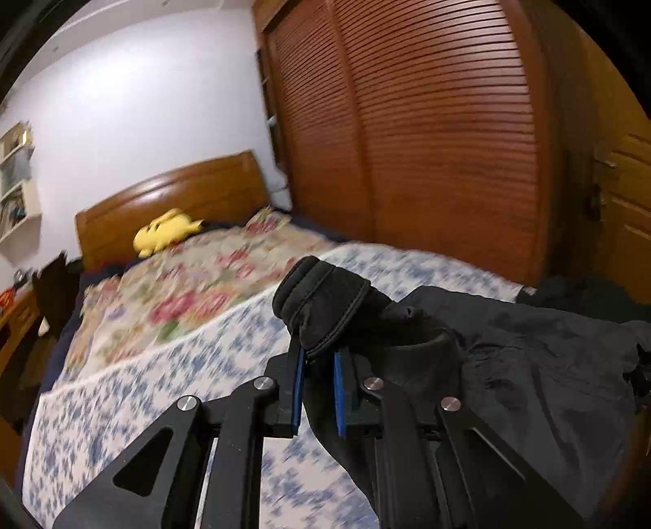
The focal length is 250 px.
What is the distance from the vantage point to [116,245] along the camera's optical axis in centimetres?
123.6

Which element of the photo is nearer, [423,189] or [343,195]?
[423,189]

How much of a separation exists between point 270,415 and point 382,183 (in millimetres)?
953

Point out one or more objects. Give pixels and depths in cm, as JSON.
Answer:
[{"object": "curved wooden headboard", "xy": [175, 195], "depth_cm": 144.6}, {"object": "yellow plush toy", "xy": [165, 234], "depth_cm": 133.2}, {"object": "louvred wooden wardrobe", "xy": [427, 134], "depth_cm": 62.2}, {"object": "pink floral quilt", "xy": [191, 285], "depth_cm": 93.0}]

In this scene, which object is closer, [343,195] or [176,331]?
[176,331]

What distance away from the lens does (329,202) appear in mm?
1291

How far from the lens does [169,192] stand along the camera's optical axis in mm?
1416

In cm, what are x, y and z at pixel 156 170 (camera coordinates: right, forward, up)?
(-112.2, 135.0, 71.0)

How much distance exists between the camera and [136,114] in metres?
1.091

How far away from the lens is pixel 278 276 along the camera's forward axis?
817mm

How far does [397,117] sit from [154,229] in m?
1.457

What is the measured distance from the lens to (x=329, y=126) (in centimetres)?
102.9

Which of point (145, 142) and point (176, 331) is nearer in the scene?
point (176, 331)

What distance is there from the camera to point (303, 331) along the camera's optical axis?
105 millimetres

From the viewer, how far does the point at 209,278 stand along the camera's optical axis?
968 millimetres

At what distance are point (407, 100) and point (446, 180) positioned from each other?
0.291 m

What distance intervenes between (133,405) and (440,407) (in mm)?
620

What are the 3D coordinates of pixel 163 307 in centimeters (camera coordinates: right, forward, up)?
(-57.9, 80.0, -12.4)
